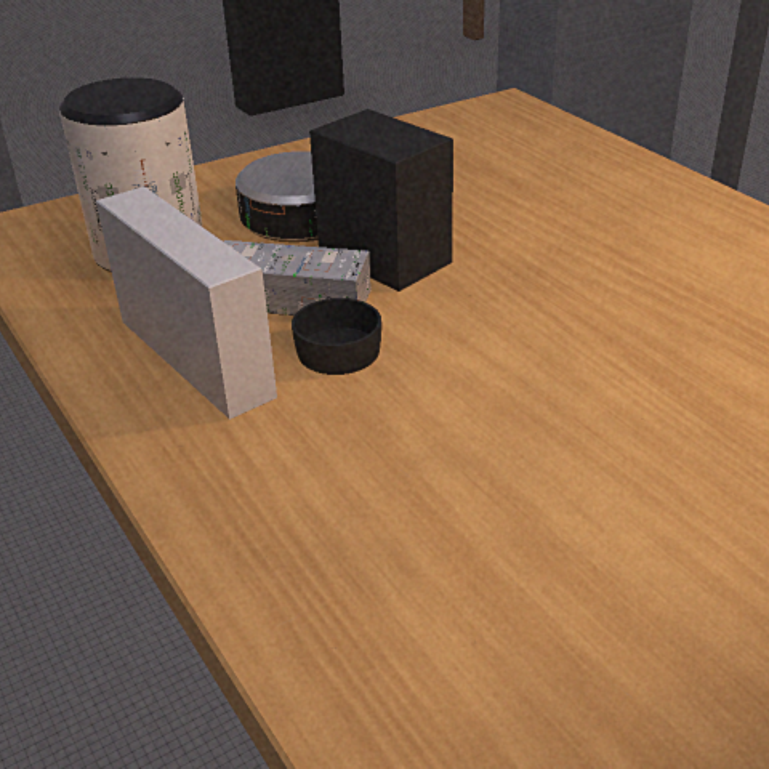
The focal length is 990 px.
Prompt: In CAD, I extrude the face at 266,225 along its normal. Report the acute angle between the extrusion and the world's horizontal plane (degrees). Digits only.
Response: 0

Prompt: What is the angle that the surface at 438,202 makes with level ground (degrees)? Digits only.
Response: 90

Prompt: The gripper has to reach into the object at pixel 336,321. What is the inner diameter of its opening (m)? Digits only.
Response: 0.048

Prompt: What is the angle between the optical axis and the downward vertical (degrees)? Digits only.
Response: 54

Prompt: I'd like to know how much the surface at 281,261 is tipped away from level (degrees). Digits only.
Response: 0

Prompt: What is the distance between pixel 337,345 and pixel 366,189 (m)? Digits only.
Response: 0.119

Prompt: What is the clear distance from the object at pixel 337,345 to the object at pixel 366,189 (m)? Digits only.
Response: 0.049

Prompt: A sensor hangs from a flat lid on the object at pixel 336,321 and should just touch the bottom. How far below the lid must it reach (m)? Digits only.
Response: 0.019

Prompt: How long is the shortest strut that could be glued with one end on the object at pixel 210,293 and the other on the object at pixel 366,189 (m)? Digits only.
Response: 0.112

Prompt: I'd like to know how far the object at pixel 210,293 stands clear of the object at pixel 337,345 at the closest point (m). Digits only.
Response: 0.027

